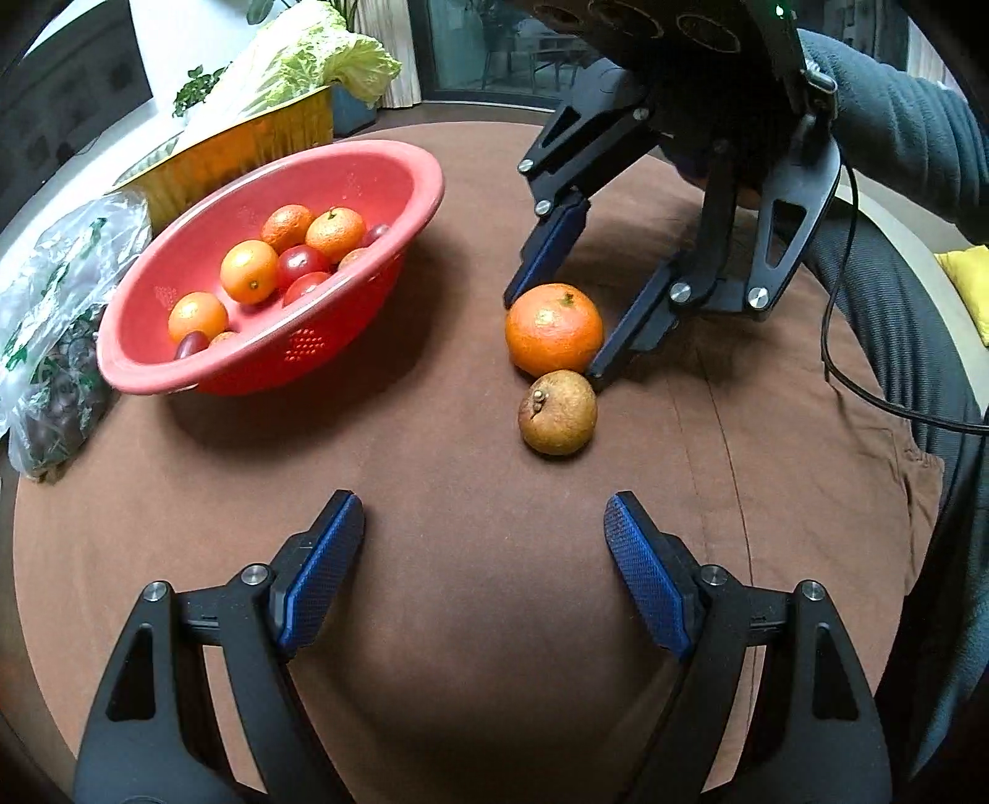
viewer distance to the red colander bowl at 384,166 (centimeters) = 18.5
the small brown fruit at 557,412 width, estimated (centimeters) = 2.6
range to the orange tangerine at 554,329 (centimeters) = 13.2
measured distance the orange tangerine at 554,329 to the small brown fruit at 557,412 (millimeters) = 32
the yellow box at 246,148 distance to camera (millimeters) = 190
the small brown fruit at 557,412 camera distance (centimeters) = 11.9
